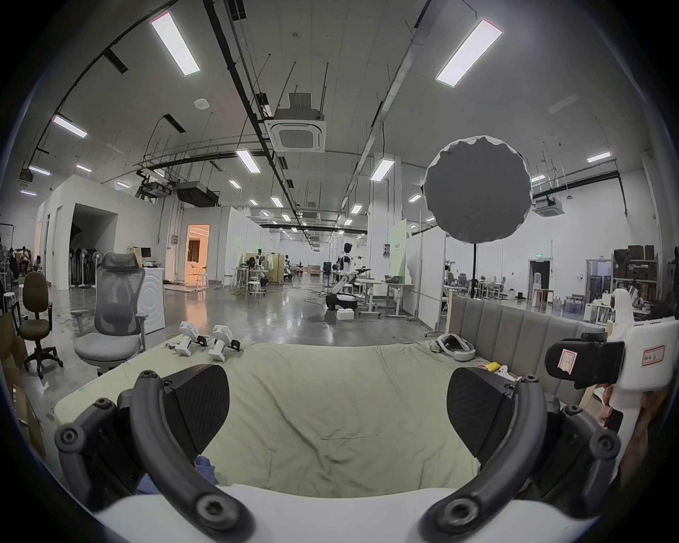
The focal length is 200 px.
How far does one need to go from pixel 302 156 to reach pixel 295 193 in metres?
1.759

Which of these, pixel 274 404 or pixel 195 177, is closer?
pixel 274 404

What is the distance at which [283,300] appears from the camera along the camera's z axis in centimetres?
522.1

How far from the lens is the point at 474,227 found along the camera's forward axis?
1268 millimetres

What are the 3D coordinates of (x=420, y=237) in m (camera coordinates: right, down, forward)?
(1.644, -0.724, 3.857)

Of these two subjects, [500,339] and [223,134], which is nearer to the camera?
[500,339]

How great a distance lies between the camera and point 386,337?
284.5cm

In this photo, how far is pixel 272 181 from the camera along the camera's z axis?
281.90 inches

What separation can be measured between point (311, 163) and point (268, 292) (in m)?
5.049

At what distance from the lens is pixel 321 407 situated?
62.3 centimetres

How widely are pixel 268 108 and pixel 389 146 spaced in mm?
3973

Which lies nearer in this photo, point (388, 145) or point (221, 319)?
point (221, 319)

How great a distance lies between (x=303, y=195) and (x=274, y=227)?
1.912 m

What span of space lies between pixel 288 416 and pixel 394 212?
681.0 centimetres

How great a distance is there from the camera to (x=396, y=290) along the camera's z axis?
4.959 meters

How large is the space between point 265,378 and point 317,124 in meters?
3.428

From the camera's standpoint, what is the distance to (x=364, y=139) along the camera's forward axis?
18.102ft

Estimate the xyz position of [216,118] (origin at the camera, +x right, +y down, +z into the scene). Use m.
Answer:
(-3.514, -4.401, 3.919)

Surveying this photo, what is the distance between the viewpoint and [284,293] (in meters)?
6.397

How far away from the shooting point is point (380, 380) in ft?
2.743

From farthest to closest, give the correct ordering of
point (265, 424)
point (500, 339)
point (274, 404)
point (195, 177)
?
point (195, 177) → point (500, 339) → point (274, 404) → point (265, 424)

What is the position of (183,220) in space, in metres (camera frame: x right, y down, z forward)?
(-5.978, -1.975, 5.998)

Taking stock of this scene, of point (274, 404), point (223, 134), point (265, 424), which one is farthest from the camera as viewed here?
point (223, 134)
